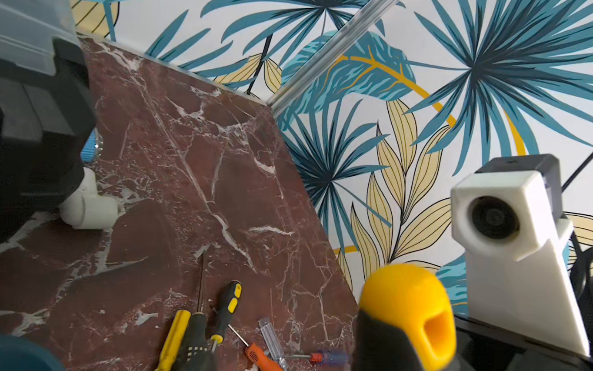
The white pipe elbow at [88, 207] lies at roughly 31.7cm from the camera.
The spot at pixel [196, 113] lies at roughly 57.6cm from the camera.
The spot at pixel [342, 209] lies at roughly 76.8cm from the camera.
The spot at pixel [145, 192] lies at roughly 41.3cm from the camera.
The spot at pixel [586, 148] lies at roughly 48.7cm from the camera.
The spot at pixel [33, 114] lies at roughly 18.2cm from the camera.
